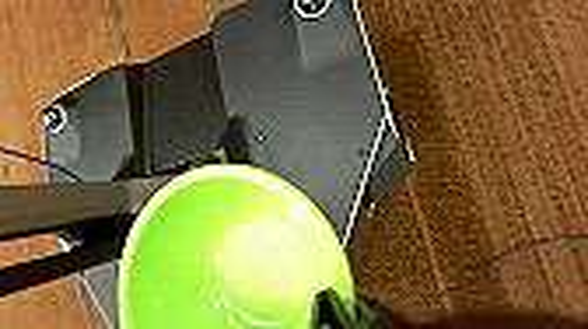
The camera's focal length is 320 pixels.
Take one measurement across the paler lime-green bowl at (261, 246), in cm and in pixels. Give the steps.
True span ≈ 9.6 cm
Opposite edges: (124, 246), (337, 246)
Span in pixels = 337 − 124 = 213 px
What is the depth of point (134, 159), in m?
0.548
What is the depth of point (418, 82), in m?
0.661
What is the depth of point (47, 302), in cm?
100.9
